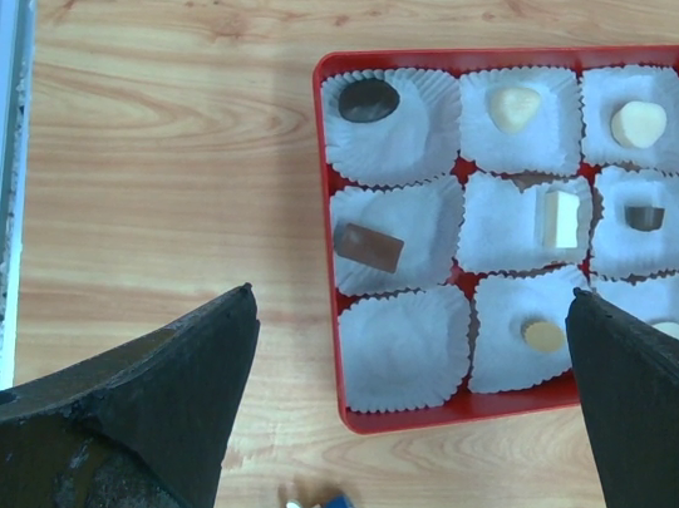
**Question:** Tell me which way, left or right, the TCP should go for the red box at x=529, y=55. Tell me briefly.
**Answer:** Right.

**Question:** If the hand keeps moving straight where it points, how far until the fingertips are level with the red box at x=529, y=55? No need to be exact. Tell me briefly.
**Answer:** Approximately 207 millimeters.

